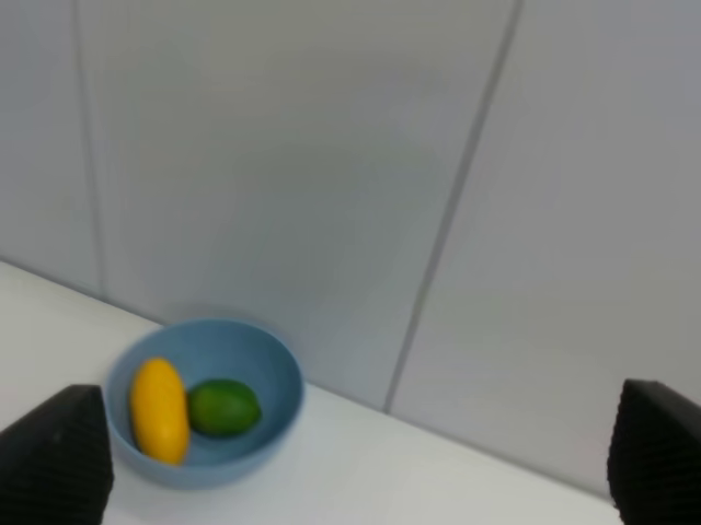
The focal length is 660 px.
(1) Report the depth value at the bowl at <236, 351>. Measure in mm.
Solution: 743 mm
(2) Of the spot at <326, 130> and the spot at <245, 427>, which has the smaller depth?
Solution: the spot at <326, 130>
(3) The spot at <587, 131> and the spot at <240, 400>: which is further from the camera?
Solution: the spot at <240, 400>
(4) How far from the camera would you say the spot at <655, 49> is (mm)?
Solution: 434 mm
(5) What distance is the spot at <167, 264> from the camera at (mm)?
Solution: 763 mm
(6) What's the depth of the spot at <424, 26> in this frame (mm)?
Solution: 483 mm
